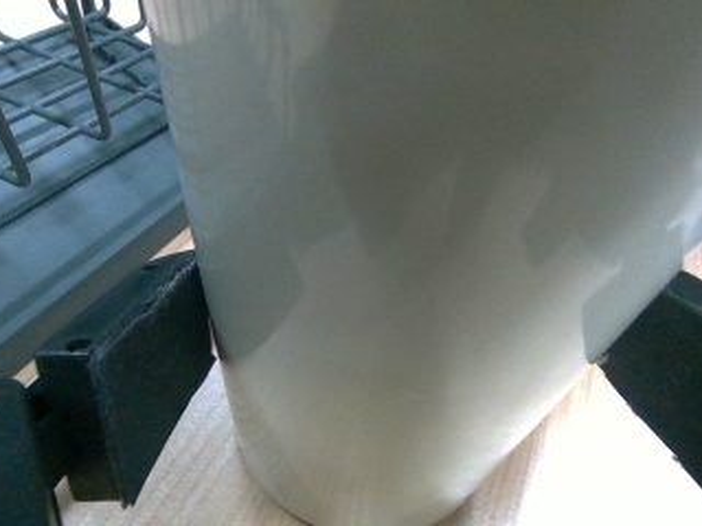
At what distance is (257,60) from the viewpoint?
41mm

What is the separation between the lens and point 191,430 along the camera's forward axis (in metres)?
0.134

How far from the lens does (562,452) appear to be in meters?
0.142

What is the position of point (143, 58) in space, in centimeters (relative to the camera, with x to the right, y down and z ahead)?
(-8.8, -8.7, 20.2)

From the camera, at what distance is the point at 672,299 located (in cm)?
7.4

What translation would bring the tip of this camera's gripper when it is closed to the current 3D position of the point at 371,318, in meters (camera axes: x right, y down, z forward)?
(-0.009, -0.001, -0.058)

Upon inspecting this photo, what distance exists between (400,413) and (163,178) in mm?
150

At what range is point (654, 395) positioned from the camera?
0.080 meters

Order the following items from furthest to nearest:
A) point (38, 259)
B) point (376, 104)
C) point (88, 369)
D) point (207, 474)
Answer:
1. point (38, 259)
2. point (207, 474)
3. point (88, 369)
4. point (376, 104)

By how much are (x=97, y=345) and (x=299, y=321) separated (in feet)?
0.090

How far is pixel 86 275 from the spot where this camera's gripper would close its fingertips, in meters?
0.103

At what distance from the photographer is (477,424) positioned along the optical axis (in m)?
0.070

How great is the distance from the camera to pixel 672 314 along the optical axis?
7.4 centimetres

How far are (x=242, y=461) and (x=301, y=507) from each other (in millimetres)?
37

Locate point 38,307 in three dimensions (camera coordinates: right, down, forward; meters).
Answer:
(-0.091, 0.013, 0.140)

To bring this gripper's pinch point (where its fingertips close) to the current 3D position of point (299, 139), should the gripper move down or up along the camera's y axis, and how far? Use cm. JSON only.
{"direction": "up", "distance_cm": 1.9}

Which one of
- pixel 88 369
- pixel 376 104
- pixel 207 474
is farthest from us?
pixel 207 474

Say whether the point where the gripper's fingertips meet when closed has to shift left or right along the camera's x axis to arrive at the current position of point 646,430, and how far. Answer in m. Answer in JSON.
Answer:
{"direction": "right", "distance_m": 0.083}

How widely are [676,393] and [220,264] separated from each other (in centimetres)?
7.4

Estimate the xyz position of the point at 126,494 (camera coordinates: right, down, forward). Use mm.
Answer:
(-33, 34, 69)

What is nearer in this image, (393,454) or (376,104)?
(376,104)

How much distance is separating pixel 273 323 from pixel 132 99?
16.2cm

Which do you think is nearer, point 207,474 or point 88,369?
point 88,369

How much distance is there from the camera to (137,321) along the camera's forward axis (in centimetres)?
7.0

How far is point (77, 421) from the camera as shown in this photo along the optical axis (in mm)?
65
